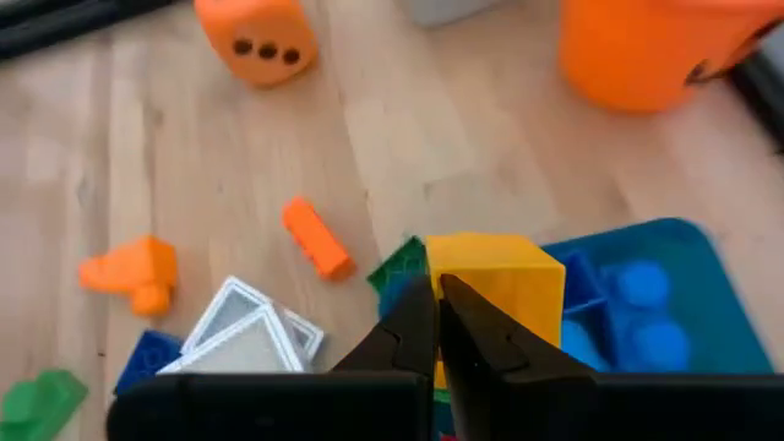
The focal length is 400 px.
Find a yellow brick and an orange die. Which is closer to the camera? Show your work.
Yellow brick: pixel (499, 262), depth ~ 10.5 cm
Orange die: pixel (260, 34), depth ~ 32.5 cm
Comparison: 10.5 < 32.5
Closer to the camera: yellow brick
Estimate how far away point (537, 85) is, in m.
0.33
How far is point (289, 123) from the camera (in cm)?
36.1
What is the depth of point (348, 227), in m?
0.32
